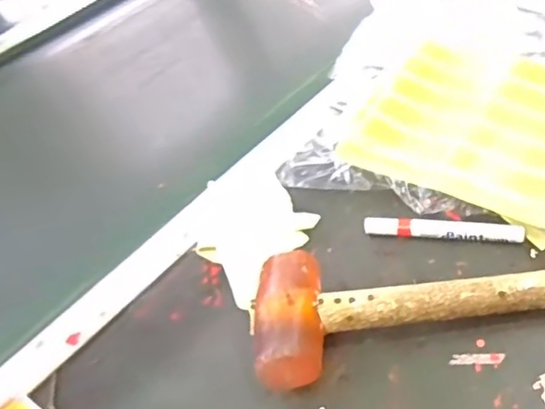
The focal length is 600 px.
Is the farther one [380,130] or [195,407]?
[380,130]

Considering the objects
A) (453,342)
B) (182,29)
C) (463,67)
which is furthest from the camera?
(182,29)

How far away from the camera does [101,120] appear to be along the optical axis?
36.53 inches

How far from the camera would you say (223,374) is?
490 mm

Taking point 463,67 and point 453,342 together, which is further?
point 463,67

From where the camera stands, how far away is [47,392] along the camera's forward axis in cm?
51.7

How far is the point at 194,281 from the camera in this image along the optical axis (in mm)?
557

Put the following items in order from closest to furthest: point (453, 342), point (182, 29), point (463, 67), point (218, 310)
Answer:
1. point (453, 342)
2. point (218, 310)
3. point (463, 67)
4. point (182, 29)

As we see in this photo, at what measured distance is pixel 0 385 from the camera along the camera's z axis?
1.762ft

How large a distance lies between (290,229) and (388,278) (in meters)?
0.109

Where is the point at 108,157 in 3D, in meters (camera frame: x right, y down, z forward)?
(-0.215, -0.064, 0.950)

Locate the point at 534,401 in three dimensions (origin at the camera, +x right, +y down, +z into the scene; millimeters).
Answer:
(191, 147, 405)

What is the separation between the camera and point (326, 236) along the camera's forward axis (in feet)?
1.823

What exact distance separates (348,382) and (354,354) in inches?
0.91

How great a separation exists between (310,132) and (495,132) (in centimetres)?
19.8

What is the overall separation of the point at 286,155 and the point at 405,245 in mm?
168

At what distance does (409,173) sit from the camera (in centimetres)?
53.4

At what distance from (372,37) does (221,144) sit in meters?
0.337

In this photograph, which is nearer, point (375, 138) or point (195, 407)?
point (195, 407)

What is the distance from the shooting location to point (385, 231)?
21.12 inches

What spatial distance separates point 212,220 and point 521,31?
367 mm

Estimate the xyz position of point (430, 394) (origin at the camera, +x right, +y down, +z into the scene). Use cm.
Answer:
(11.8, 14.4, 43.3)

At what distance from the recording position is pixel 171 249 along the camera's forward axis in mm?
585
